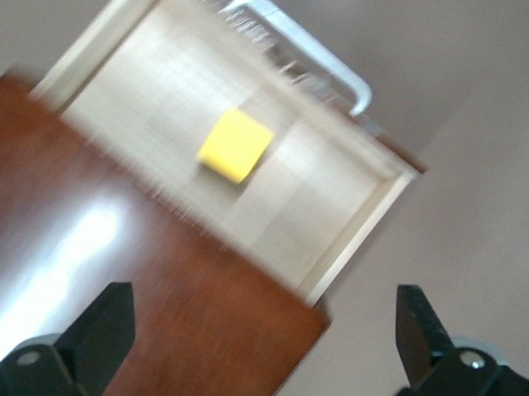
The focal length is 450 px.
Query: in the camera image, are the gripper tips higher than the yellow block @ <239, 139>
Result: No.
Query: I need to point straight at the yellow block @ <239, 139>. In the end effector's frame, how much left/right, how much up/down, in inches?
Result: Go 1.8 in left and 1.4 in up.
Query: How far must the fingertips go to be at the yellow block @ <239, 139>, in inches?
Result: 11.7 in, roughly.
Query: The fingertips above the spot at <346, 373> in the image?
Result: Yes.
